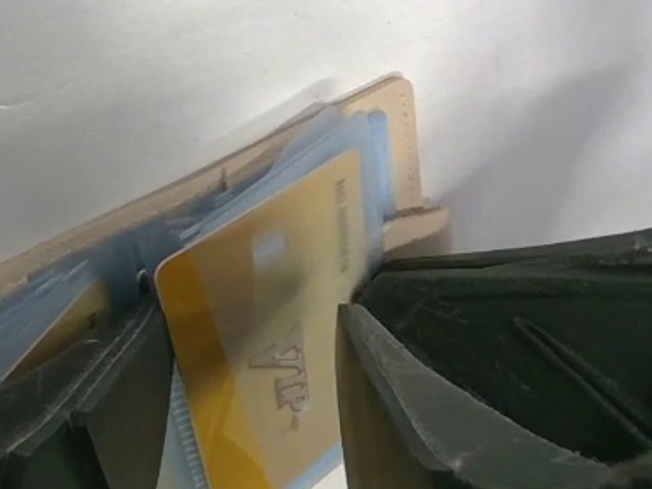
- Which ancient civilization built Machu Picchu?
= The Inca
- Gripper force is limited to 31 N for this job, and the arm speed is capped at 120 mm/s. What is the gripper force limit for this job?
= 31 N
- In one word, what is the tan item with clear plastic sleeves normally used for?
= Storage
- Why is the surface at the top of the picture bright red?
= It isn't red; it's white.
- distance camera the gold card at (264, 271)
Measure in centimeters. Digits only.
= 16.3
- 7 centimetres — is point (597, 302) closer than that to the camera? Write 1 for yes and 0 for no.
= 0
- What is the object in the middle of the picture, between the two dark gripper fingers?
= A gold VIP card
